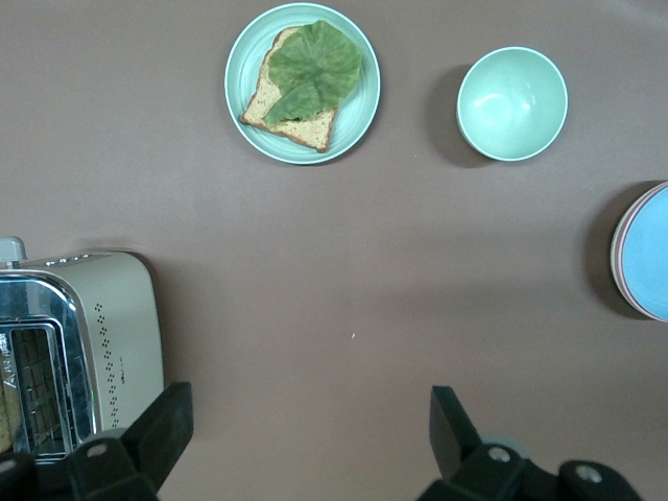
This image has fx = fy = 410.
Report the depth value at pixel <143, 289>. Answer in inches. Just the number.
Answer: 20.7
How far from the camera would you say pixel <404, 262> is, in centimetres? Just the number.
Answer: 56.3
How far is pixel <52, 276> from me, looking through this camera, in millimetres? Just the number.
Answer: 397
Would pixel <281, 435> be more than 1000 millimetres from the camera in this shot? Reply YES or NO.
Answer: NO
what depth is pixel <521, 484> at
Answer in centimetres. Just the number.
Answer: 9.7
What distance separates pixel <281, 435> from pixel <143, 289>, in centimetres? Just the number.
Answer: 28.9
